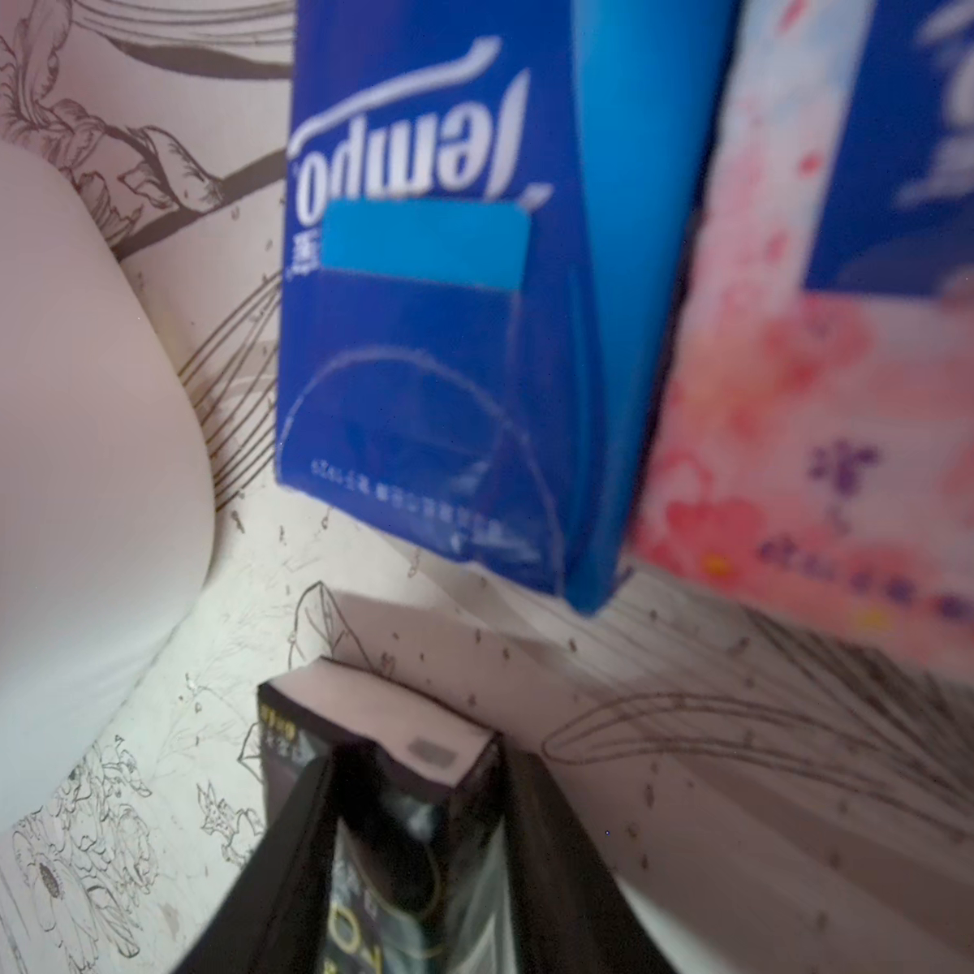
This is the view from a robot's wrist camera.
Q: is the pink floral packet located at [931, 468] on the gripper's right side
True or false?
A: True
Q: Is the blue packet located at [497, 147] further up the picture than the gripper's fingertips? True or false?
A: True
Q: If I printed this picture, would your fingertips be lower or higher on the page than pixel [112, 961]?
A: Higher
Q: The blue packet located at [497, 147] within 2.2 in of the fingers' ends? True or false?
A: False
